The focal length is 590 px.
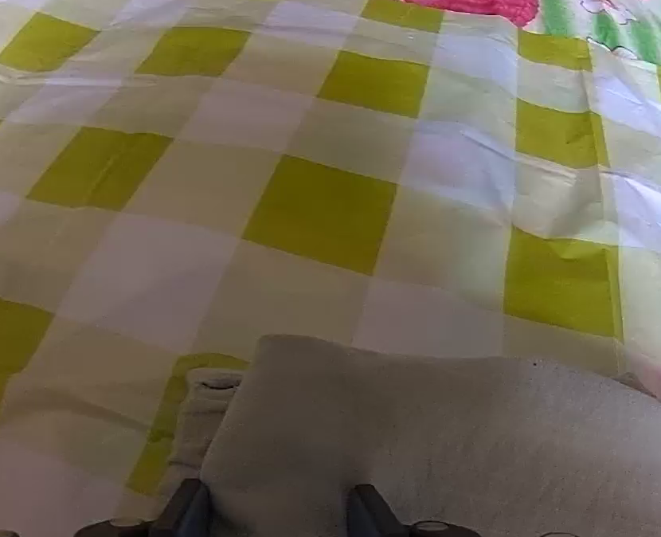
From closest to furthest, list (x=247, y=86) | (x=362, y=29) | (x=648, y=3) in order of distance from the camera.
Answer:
(x=247, y=86), (x=362, y=29), (x=648, y=3)

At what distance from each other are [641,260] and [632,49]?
0.766 feet

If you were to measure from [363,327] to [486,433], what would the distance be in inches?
3.15

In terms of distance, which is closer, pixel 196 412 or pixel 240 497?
pixel 240 497

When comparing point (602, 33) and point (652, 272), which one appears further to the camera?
point (602, 33)

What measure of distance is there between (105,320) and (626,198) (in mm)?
250

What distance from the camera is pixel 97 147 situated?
0.893 feet

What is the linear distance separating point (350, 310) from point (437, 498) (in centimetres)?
9.7

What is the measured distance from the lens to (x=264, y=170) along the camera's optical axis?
0.265 metres

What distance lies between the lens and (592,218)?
0.266m

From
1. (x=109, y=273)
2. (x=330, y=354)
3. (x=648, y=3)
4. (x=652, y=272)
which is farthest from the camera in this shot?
(x=648, y=3)

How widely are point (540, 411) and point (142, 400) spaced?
126 millimetres

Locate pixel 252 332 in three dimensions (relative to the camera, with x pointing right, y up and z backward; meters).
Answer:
(-0.028, -0.023, -0.209)

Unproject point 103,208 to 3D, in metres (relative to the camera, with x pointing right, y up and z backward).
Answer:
(-0.097, 0.028, -0.244)

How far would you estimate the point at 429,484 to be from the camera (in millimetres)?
135

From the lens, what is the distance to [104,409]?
185 mm

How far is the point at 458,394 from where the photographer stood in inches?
5.89

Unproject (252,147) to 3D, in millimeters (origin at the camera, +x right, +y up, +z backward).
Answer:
(-36, 57, -275)

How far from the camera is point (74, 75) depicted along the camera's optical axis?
1.044 feet

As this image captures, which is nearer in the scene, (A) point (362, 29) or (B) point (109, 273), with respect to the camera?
(B) point (109, 273)

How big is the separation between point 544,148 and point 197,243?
0.188 metres

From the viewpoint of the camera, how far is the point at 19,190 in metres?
0.251

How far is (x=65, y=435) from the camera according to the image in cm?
17.8
